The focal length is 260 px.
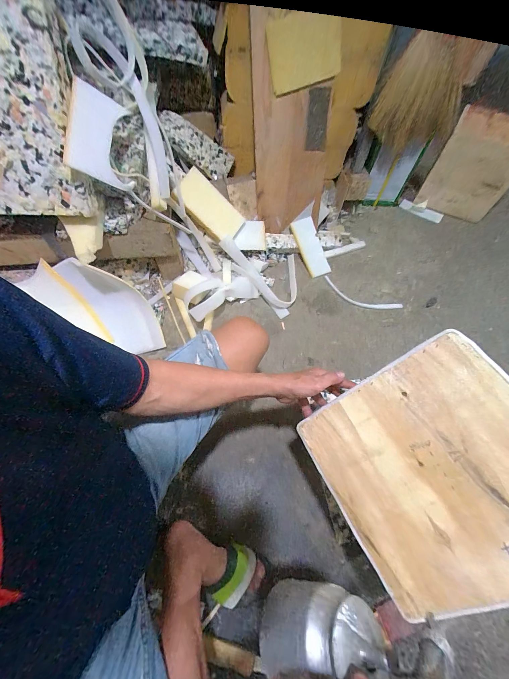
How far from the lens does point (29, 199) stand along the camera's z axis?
25.10 inches

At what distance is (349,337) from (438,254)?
2.180ft

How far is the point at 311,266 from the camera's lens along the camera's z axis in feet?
3.41

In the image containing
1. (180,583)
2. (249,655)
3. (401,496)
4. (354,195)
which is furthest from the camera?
(354,195)

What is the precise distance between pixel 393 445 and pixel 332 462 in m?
0.11

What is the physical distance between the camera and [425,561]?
14.34 inches

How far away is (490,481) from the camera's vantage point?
33.7cm

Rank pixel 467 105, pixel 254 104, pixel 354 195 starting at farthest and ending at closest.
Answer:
pixel 467 105 > pixel 354 195 > pixel 254 104

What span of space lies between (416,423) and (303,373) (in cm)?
18.6

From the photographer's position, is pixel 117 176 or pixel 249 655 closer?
pixel 249 655

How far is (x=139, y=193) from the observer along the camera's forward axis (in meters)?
0.75

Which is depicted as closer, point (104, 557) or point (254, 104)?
point (104, 557)

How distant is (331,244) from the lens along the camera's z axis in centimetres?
105.8

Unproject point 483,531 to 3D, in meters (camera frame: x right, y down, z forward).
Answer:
(0.299, 0.251, 0.337)

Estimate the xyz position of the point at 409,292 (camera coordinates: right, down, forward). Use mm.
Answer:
(605, -183, 1003)

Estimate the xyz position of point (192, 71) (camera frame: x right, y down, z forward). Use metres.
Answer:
(-0.176, -0.763, 0.733)

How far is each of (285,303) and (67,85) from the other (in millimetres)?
767

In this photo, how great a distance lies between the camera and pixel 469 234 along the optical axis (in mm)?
1187

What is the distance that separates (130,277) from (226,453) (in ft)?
2.27

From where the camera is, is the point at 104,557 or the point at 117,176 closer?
the point at 104,557

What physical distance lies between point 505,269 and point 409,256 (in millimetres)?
403

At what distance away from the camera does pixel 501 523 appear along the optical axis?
328mm

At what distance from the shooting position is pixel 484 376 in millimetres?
349
